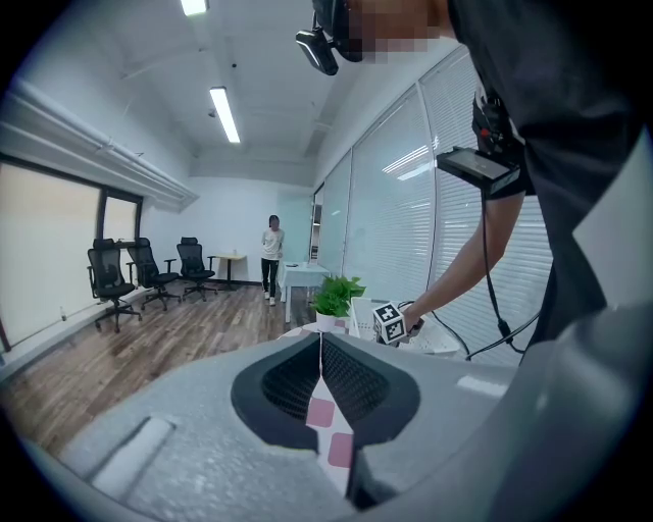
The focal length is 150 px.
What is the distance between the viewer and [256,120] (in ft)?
7.552

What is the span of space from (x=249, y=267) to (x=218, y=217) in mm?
1390

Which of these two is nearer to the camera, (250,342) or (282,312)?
(250,342)

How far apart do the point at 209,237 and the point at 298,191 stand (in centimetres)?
240.2

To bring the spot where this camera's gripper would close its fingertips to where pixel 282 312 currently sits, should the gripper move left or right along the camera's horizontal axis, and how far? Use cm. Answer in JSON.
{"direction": "left", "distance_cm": 67.3}

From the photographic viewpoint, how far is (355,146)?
1.626 m

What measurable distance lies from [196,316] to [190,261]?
1.263 m

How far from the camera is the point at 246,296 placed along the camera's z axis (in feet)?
9.451

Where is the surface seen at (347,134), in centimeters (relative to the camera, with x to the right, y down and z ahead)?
(35.4, -177.1, 183.3)

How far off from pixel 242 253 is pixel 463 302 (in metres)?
3.816

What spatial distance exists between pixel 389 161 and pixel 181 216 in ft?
14.138

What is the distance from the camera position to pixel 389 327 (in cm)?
35.7

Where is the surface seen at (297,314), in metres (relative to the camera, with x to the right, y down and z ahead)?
(-0.404, 0.909, 2.371)

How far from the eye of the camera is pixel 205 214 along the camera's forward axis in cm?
303.5

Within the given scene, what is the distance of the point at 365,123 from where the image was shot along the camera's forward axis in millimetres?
1364

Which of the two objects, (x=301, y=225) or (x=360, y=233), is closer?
(x=360, y=233)

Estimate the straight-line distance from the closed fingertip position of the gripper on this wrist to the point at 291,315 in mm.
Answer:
2428

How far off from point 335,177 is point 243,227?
236.9 cm

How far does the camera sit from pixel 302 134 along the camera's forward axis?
275.4 centimetres

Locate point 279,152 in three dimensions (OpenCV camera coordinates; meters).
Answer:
(-1.100, -2.682, 3.380)

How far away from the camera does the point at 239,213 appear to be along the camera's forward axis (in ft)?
10.717

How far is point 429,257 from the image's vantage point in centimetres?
72.7

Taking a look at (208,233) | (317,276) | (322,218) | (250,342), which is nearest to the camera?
(250,342)

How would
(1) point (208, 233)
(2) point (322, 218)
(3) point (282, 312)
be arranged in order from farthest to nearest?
(1) point (208, 233), (2) point (322, 218), (3) point (282, 312)

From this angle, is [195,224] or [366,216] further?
[195,224]

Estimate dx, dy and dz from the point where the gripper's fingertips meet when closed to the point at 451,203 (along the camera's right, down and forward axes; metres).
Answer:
(0.628, -0.324, 0.497)

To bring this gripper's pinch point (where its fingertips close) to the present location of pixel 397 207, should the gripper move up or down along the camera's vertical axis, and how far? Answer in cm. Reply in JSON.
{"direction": "up", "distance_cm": 40.9}
